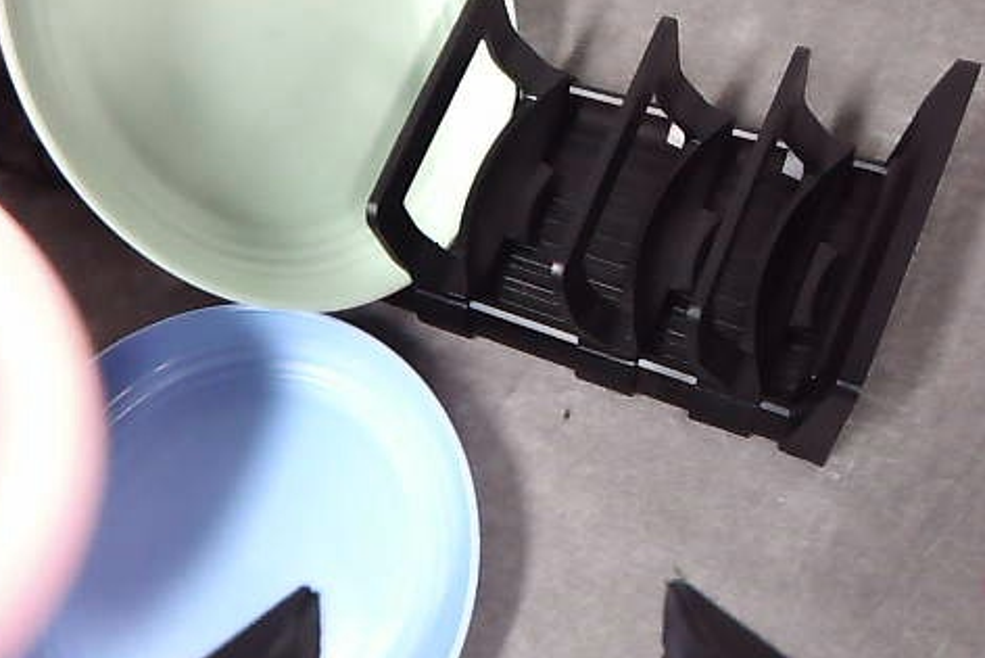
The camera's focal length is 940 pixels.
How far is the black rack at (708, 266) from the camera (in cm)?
30.8
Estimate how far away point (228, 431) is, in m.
0.381
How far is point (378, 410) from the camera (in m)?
0.364
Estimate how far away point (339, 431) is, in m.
0.372
